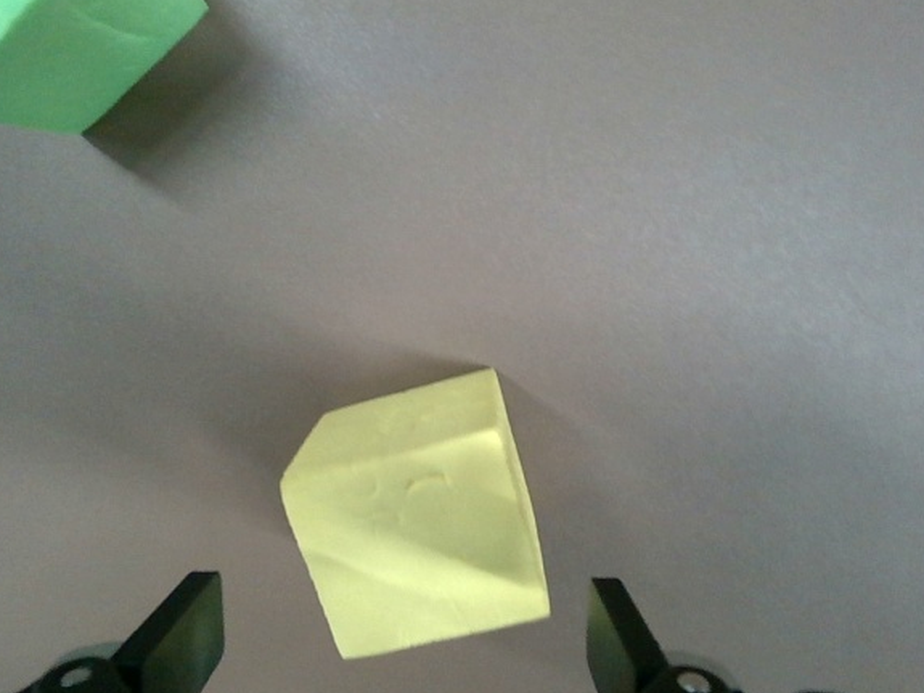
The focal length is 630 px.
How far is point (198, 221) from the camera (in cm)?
20.6
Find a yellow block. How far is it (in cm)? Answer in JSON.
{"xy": [410, 512], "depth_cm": 16.5}
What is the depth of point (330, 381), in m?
0.220
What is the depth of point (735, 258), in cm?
20.2
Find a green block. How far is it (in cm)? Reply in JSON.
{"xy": [34, 53], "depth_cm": 15.0}
